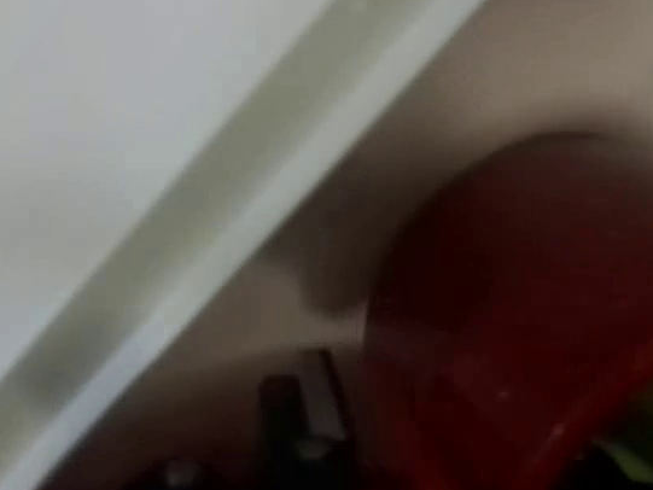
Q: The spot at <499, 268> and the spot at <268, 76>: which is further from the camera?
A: spot at <499, 268>
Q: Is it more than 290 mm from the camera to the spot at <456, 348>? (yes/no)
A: No
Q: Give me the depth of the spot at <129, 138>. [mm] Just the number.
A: 99
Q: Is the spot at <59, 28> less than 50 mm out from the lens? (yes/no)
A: No
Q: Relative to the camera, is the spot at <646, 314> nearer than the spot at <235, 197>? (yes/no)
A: No
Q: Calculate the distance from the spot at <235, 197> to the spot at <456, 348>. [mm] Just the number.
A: 66
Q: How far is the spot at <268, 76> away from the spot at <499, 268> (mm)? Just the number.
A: 73
